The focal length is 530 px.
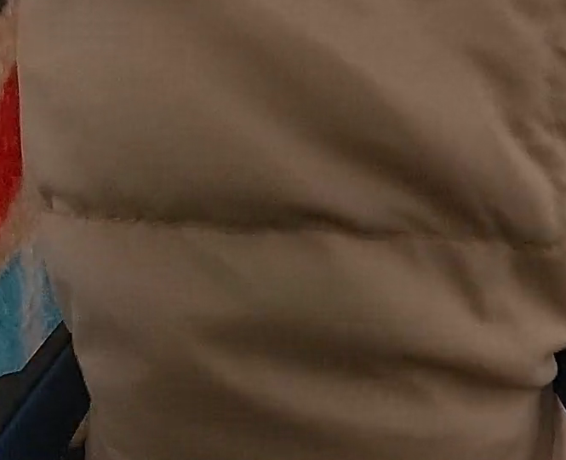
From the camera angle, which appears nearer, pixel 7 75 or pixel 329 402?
pixel 329 402

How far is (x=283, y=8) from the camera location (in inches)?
2.40

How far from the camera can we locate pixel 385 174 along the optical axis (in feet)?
0.219

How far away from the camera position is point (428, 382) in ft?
0.246

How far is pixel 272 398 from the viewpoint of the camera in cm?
7.3

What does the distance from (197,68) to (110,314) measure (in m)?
0.038

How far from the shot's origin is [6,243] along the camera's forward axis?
0.107 meters

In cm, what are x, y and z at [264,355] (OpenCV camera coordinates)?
(-0.3, 1.7, 7.2)

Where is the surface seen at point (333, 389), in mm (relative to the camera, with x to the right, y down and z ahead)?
(7, 23, 73)

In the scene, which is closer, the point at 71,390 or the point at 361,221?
the point at 361,221

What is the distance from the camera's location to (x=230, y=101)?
6.4cm

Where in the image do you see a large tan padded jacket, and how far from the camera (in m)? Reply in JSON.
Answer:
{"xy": [363, 54], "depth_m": 0.062}

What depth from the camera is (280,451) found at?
76 mm

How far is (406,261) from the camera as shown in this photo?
7.0 centimetres

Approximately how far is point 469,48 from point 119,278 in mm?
59

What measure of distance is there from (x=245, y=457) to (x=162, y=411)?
0.58 inches
